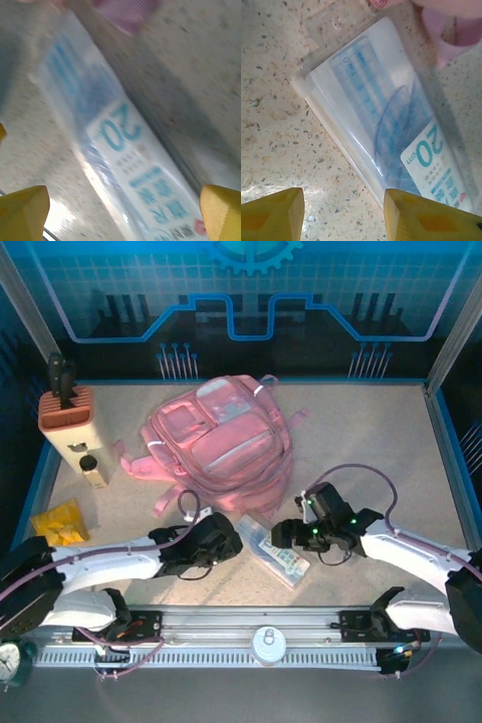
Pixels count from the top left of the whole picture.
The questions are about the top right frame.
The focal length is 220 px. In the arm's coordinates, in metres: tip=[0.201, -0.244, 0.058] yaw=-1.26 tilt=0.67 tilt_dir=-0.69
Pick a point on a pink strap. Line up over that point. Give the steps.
Pink strap: pixel (452, 26)
Where the gripper would land: (302, 169)
Offset right in the image ≈ 0.138 m
Offset up in the image ≈ 0.103 m
Image right, in the arm's axes = (cos(yaw), sin(yaw)) = (cos(-1.26), sin(-1.26)) = (0.306, -0.952)
Image up, in the arm's axes = (-sin(yaw), cos(yaw)) = (0.952, 0.306)
Move = offset right × image right + offset up × image up = 0.138 × (0.306, -0.952) + 0.103 × (0.952, 0.306) = (0.140, -0.100) m
Goal = tip + move = (0.201, -0.244) + (0.140, -0.100) = (0.341, -0.344) m
Length of the move = √(0.140² + (-0.100)²) = 0.172 m
Lined up already (within 0.02 m)? 0.172 ≥ 0.02, so no
